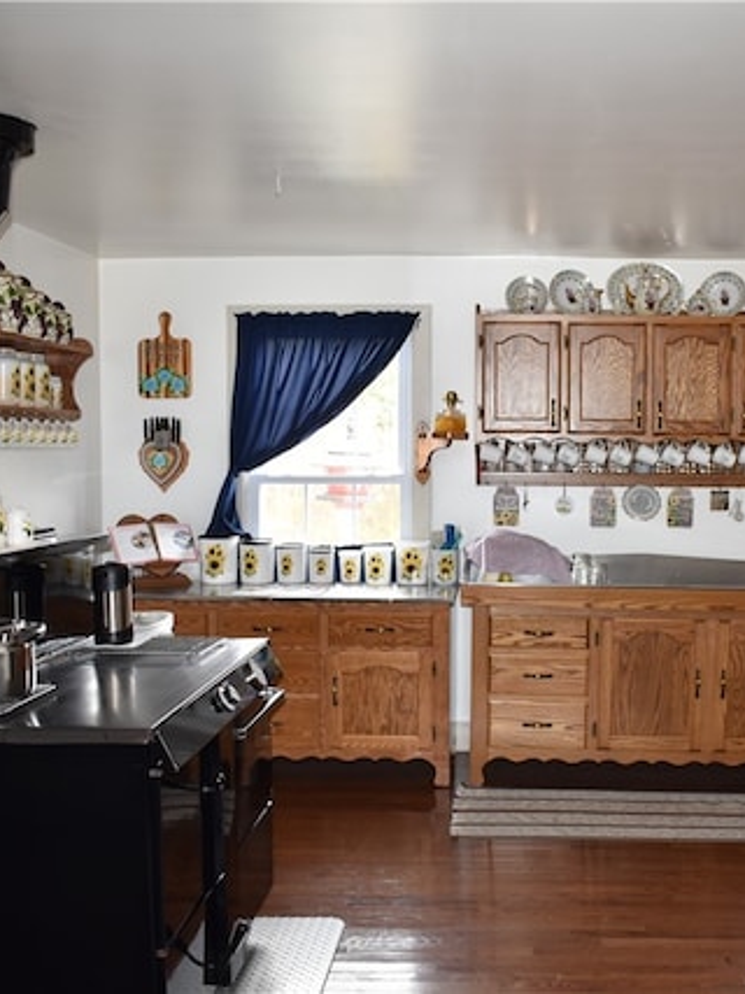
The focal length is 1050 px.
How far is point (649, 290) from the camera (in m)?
5.02
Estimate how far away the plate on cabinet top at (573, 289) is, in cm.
501.6
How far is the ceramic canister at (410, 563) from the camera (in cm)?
518.0
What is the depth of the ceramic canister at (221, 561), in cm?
512.5
